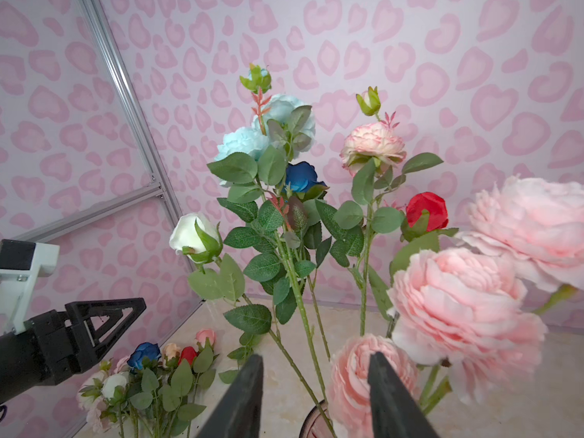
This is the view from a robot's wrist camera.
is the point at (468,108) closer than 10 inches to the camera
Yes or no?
no
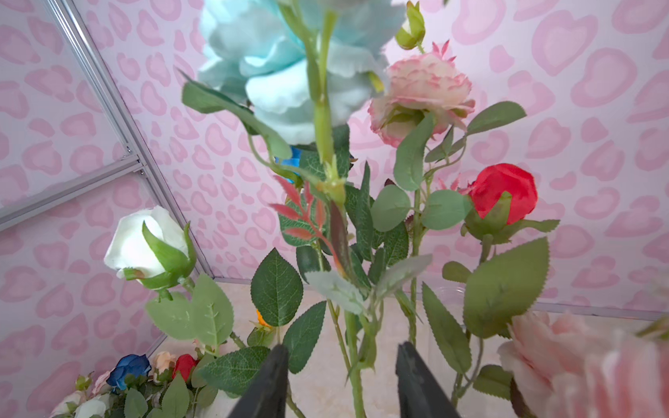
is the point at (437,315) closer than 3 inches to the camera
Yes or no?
no
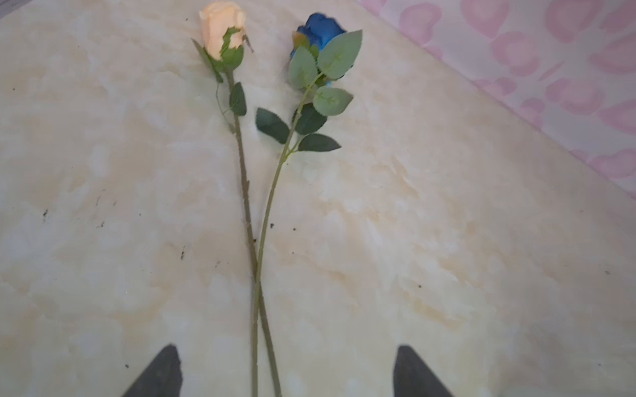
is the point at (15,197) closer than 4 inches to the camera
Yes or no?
no
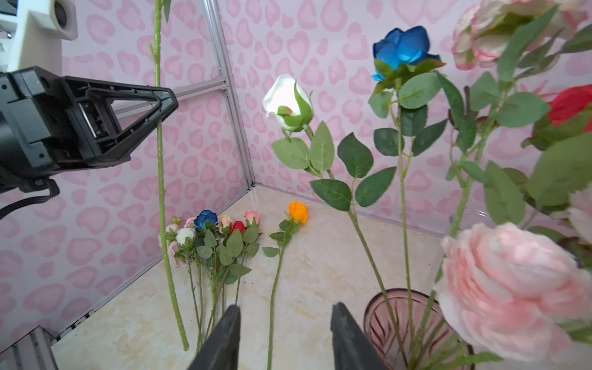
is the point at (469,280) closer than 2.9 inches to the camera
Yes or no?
no
